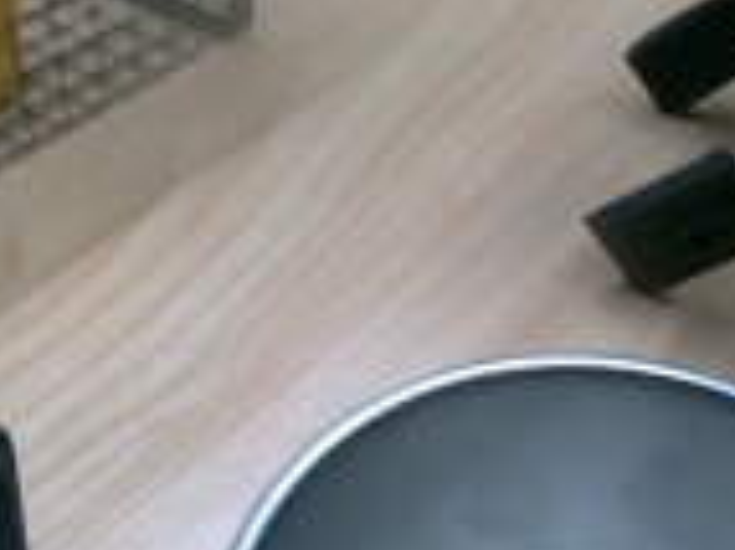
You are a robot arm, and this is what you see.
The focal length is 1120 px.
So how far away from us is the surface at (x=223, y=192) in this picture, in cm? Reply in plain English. It's about 29.5 centimeters away.
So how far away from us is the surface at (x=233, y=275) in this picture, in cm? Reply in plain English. It's about 27.0 centimeters away.
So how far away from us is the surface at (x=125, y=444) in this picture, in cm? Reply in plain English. It's about 22.9 centimeters away.
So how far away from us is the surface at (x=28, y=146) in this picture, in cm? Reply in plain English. It's about 30.7 centimeters away.
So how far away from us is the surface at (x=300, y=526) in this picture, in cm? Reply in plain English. It's about 12.0 centimeters away.
